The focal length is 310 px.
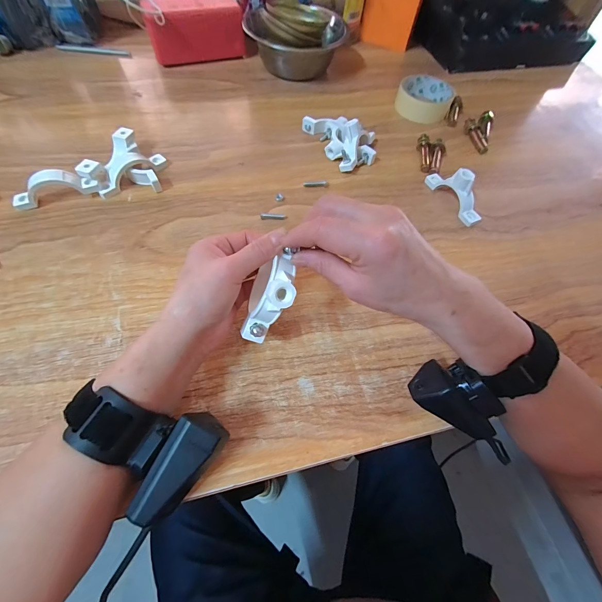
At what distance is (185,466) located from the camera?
19.4 centimetres

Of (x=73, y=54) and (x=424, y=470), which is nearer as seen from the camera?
(x=424, y=470)

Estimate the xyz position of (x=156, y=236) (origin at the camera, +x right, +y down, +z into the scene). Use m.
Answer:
(-0.160, -0.072, 0.339)

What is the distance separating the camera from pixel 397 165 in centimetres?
42.5

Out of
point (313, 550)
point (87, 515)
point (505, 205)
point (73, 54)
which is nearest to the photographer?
point (87, 515)

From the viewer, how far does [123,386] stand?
7.67 inches

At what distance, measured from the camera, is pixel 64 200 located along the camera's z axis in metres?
0.357

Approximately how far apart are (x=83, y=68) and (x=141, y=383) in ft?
2.239

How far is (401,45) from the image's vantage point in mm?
605

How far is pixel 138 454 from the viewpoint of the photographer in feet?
0.655

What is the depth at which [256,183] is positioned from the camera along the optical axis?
389 mm

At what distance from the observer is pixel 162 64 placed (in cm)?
51.2

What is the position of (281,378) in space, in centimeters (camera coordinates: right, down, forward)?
(-1.7, 6.8, 26.9)

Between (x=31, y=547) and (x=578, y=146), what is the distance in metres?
0.754

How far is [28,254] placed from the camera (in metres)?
0.317

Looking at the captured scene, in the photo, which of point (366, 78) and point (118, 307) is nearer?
point (118, 307)

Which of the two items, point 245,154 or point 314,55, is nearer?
point 245,154

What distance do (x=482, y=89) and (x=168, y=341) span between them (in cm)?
74.0

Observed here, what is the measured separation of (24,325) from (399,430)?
1.137 ft

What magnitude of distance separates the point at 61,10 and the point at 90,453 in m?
0.695

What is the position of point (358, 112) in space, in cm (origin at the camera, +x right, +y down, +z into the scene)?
(9.2, -29.9, 48.5)

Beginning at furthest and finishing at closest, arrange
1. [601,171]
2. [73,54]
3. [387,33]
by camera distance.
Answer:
1. [387,33]
2. [73,54]
3. [601,171]

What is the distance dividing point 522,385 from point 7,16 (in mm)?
830
